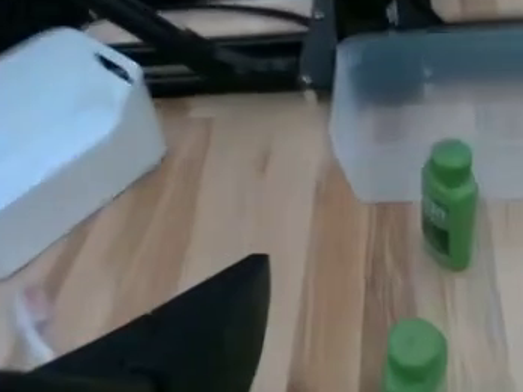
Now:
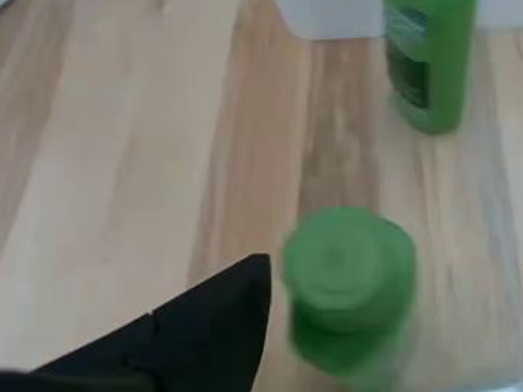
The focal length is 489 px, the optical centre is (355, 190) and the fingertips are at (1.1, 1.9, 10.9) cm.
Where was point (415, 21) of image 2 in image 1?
[441, 209]
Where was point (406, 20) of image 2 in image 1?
[436, 207]
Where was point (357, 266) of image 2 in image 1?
[422, 347]
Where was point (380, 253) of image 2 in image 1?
[431, 339]
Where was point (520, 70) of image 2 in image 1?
[509, 227]
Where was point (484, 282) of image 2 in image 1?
[484, 367]
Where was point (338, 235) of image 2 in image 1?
[411, 330]
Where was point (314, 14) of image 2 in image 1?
[372, 187]
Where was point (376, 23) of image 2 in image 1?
[412, 193]
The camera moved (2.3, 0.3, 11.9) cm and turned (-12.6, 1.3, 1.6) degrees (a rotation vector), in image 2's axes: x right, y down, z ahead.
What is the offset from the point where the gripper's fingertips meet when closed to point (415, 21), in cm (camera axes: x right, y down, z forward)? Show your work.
Match in image 1: (441, 209)
Lens distortion: small
With the camera's turn undone = (441, 209) rotated by (12.6, -1.3, -1.6) degrees = (430, 98)
Parallax in y = 98 − 21 = 77 px
Pixels from centre = 98 − 190 = -92 px
Depth = (focal length × move down − pixels from centre × move ahead) ÷ parallax = (489 × 0.3 − (-92) × 11.9) ÷ 77 = (146.7 − (-1094.8)) ÷ 77 = 1241.5 ÷ 77 = 16.1 cm
Right of the camera = (x − centre x) × depth ÷ focal length = (415 − 355) × 16.1 ÷ 489 = 2.0 cm
Down from the camera = (y − centre y) × depth ÷ focal length = (21 − 190) × 16.1 ÷ 489 = -5.6 cm
From the fingertips = (right, down, depth) − fingertips = (2.0, -5.6, 16.1) − (1.1, 1.9, 10.9) = (0.9, -7.5, 5.2) cm
Would the fingertips close on that exact spot? no
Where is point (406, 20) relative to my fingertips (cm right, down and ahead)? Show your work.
Match in image 1: (436, 207)
Lens distortion: small
With the camera's turn undone = (436, 207) rotated by (12.6, -1.3, -1.6) degrees = (425, 96)
Parallax in y = 96 − 20 = 76 px
Pixels from centre = 96 − 190 = -94 px
Depth = (focal length × move down − pixels from centre × move ahead) ÷ parallax = (489 × 0.3 − (-94) × 11.9) ÷ 76 = (146.7 − (-1118.6)) ÷ 76 = 1265.3 ÷ 76 = 16.6 cm
Right of the camera = (x − centre x) × depth ÷ focal length = (406 − 355) × 16.6 ÷ 489 = 1.7 cm
Down from the camera = (y − centre y) × depth ÷ focal length = (20 − 190) × 16.6 ÷ 489 = -5.8 cm
From the fingertips = (right, down, depth) − fingertips = (1.7, -5.8, 16.6) − (1.1, 1.9, 10.9) = (0.6, -7.7, 5.7) cm
Would the fingertips close on that exact spot? no
